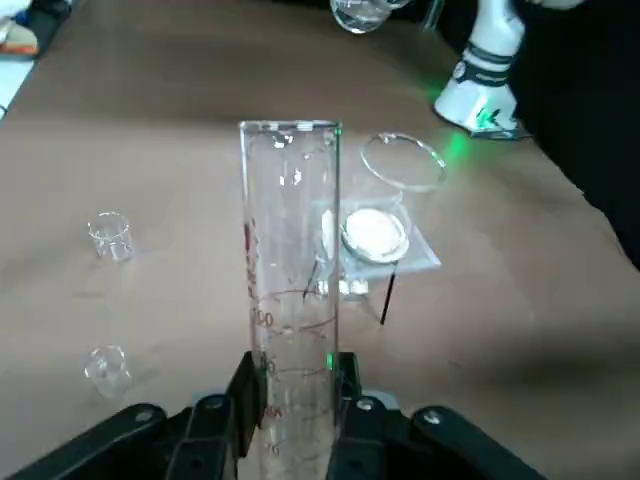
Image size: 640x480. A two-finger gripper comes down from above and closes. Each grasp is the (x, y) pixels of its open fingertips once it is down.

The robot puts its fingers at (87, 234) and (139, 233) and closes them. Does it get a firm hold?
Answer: Yes

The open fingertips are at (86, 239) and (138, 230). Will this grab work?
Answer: Yes

